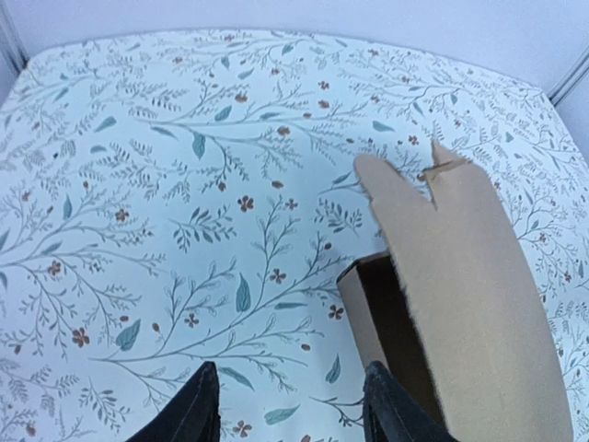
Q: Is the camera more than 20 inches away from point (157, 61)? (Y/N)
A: N
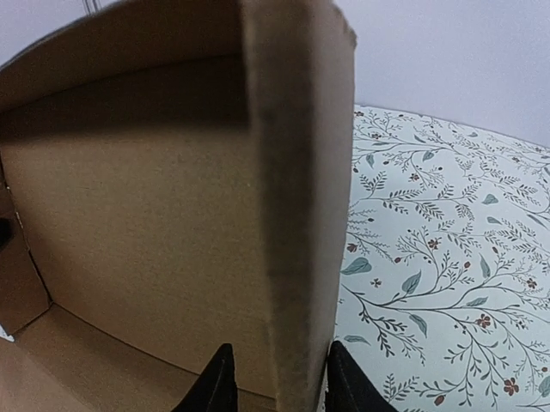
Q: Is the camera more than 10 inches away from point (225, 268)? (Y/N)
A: N
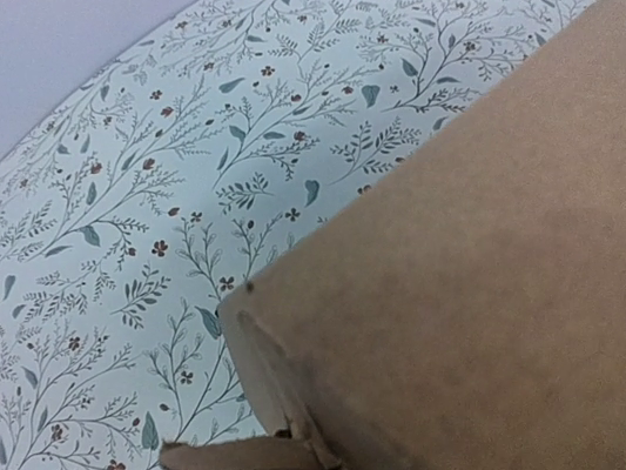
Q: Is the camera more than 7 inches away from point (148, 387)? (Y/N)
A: Y
